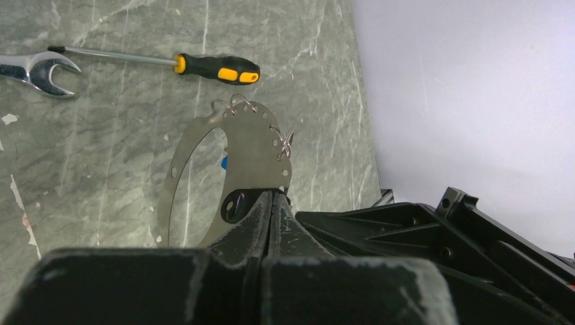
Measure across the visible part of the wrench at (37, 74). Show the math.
Real span: about 2.7 cm
Edges: (33, 87), (45, 51)
Apparent span = sqrt((45 - 33)^2 + (87 - 51)^2) = 38 px
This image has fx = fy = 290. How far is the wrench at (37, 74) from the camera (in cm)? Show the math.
Distance from the camera = focal length * real span / apparent span = 290 * 2.7 / 38 = 20.6 cm
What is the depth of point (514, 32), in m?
0.515
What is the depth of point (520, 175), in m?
0.560
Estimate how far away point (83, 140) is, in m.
0.227
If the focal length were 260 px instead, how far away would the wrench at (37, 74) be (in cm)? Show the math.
Distance from the camera = focal length * real span / apparent span = 260 * 2.7 / 38 = 18.5 cm
